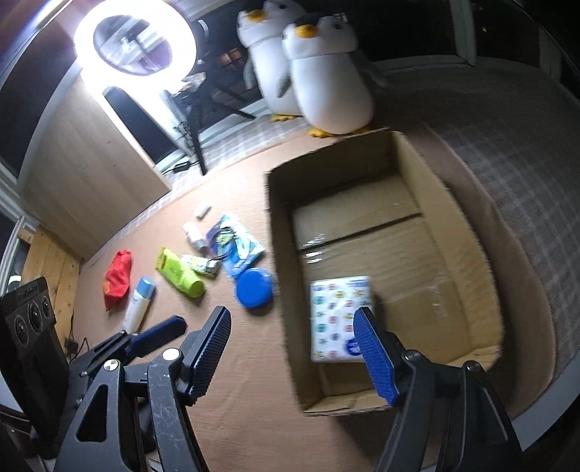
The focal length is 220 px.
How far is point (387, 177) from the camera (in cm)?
26.1
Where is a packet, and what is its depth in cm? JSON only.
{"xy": [336, 312], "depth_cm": 18.9}
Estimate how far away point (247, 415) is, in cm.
20.6
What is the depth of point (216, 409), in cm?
22.0
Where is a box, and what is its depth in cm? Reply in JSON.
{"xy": [362, 225], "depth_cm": 24.9}
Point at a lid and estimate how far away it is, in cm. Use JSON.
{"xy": [253, 288], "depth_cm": 26.1}
